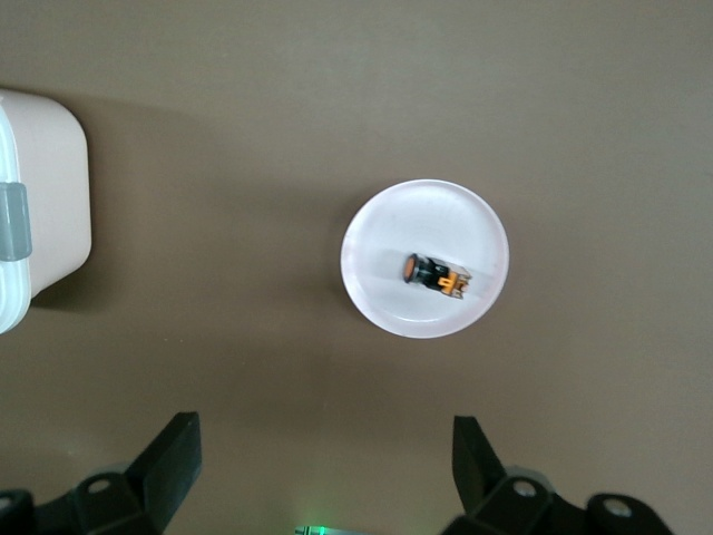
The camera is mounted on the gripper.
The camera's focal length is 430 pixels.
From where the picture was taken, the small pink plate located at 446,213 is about 478 mm away.
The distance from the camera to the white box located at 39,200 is 384 mm.
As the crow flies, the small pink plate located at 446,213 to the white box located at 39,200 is 395 mm.
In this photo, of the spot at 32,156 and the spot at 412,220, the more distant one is the spot at 412,220.
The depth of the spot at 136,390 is 577 mm.
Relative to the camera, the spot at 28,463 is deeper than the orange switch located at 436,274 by 160 mm.
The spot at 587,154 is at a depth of 454 mm.
